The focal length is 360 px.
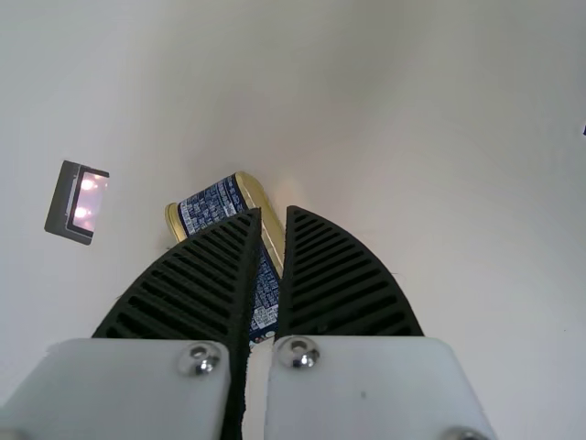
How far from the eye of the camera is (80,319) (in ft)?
0.92

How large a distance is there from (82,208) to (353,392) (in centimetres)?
29.4

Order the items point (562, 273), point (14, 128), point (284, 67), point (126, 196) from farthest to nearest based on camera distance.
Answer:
point (14, 128)
point (126, 196)
point (284, 67)
point (562, 273)

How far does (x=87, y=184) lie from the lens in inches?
11.38

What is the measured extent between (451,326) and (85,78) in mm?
338

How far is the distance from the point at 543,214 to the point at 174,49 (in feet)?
0.93

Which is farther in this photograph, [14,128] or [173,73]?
[14,128]

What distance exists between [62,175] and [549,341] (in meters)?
0.37

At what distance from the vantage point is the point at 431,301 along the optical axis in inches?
8.61

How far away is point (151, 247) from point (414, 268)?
18.8cm

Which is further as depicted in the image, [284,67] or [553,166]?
[284,67]

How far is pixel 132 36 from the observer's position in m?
0.29

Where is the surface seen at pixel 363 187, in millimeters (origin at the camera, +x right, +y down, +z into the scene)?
(46, -18, 235)

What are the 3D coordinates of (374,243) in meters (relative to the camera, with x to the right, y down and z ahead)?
(0.052, 0.019, 0.231)

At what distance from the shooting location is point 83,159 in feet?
0.96

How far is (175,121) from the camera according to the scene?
27.3cm

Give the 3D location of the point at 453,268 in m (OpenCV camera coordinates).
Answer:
(0.098, 0.033, 0.218)

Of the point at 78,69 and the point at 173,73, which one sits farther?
the point at 78,69

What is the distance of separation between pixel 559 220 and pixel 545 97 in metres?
0.07

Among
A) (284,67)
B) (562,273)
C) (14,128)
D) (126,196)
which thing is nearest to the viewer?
(562,273)

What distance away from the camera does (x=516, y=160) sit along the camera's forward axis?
0.21 metres

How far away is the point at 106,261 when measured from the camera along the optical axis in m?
0.28

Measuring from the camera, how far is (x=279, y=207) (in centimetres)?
24.6
